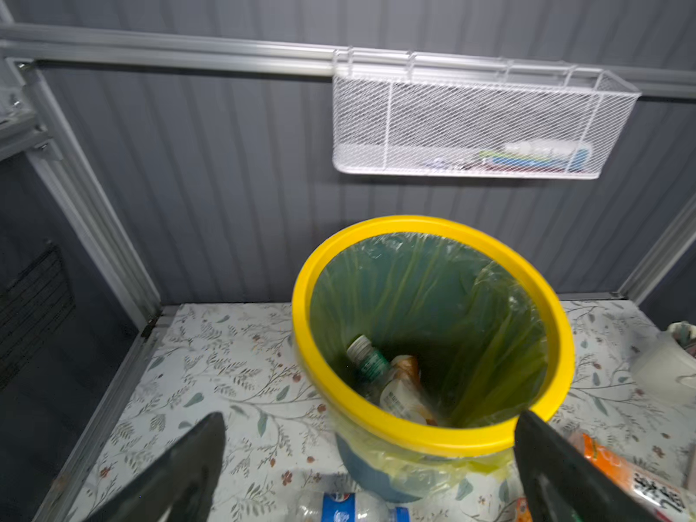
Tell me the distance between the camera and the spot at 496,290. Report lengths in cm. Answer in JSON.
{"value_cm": 35.5}
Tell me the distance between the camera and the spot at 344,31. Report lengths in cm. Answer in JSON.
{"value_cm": 40.9}
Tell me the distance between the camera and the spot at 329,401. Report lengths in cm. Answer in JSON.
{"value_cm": 22.9}
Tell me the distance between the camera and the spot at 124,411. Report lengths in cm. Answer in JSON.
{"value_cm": 51.8}
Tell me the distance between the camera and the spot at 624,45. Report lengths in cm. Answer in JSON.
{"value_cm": 40.8}
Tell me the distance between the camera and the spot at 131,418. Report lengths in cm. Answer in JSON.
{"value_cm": 51.0}
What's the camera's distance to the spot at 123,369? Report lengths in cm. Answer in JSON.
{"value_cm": 62.7}
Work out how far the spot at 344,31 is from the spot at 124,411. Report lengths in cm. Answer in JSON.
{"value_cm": 65.7}
